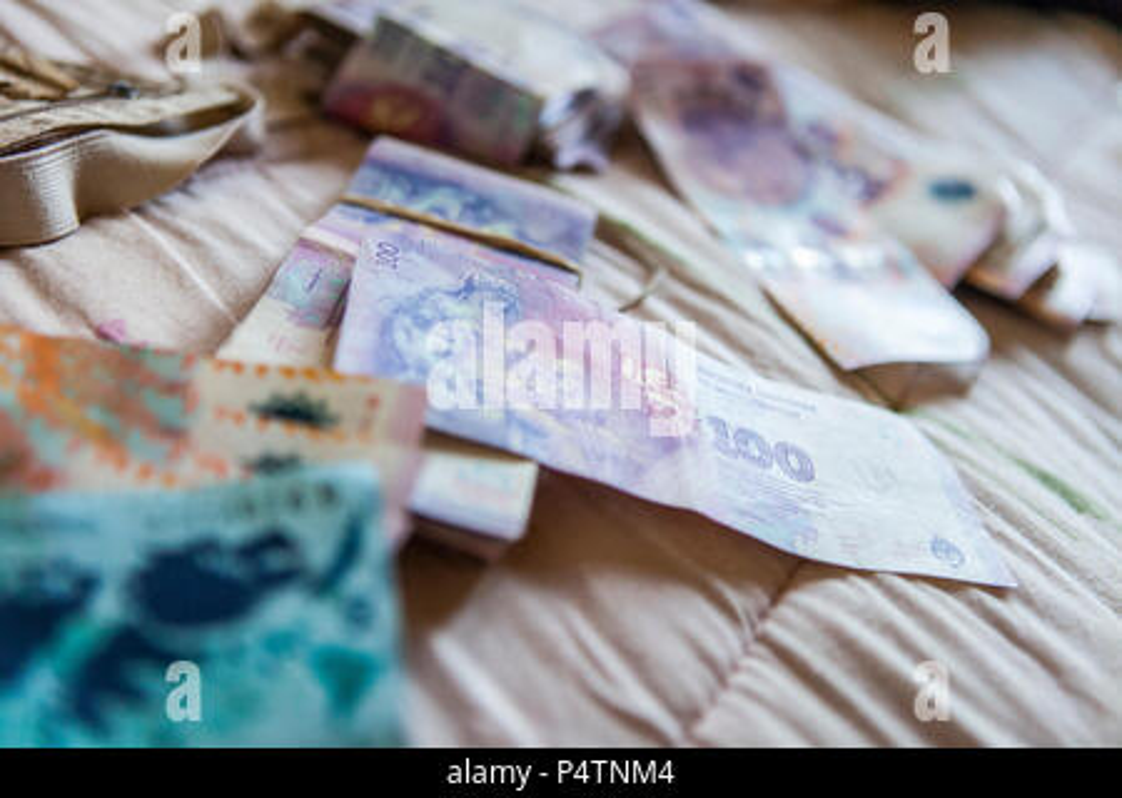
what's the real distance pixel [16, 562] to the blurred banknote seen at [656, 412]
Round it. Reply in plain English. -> roughly 12 centimetres
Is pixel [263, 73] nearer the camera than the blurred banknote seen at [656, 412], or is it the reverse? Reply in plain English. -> The blurred banknote seen at [656, 412] is closer.
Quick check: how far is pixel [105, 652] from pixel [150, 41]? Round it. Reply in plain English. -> I'd say 18 centimetres.
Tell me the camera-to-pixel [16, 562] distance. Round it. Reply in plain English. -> Looks like 17 centimetres.
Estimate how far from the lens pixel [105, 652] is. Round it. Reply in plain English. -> That's 17 centimetres.
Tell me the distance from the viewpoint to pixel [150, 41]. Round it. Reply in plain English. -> 29 centimetres.
